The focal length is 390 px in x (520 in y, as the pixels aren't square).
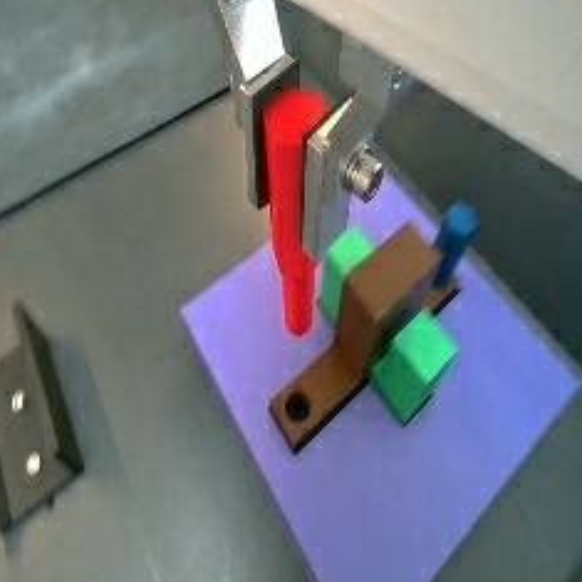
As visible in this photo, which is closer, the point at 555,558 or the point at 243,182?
the point at 555,558

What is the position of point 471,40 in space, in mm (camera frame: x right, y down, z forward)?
(30, -31, 64)

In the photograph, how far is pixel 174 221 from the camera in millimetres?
435

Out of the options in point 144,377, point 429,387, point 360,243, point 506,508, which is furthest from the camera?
point 144,377

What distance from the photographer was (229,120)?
508 mm

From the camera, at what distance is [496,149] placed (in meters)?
0.38

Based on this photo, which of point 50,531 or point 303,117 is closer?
point 303,117

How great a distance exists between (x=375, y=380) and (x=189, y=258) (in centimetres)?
22.2

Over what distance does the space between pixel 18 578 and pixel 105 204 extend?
0.29 m

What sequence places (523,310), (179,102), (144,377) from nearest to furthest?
(144,377) < (523,310) < (179,102)

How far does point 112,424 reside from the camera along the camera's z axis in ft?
1.11

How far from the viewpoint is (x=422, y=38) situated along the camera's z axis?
0.07 meters

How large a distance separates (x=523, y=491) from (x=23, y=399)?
0.43 m

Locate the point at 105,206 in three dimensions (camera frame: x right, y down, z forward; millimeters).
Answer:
(-218, -74, 442)

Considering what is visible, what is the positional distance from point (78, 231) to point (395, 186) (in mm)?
349

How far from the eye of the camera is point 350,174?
0.12 metres

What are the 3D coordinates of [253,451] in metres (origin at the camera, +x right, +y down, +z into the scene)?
(-0.027, 0.088, 0.279)

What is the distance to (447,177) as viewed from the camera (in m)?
0.43

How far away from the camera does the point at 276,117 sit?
0.13 metres

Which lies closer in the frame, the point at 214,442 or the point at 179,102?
the point at 214,442

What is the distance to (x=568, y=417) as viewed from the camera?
353mm

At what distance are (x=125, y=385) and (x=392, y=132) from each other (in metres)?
0.36

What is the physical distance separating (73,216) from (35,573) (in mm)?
278
